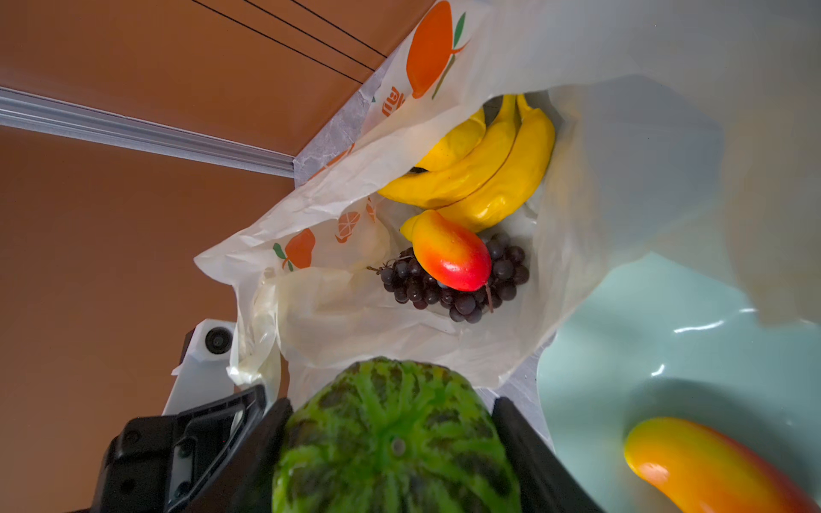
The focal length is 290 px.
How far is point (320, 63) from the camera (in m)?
0.486
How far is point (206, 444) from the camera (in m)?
0.185
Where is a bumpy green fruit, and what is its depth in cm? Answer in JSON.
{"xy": [395, 443], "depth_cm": 6.8}
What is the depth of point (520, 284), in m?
0.273
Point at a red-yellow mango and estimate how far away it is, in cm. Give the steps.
Pixel: (449, 254)
Edges: (410, 231), (489, 275)
Apparent size = √((489 − 410)² + (275 − 231)²) = 90 px
Physical size ≈ 8.0 cm
Distance from the camera = focal length × physical size ÷ apparent size = 290 × 8.0 ÷ 90 = 25.8 cm
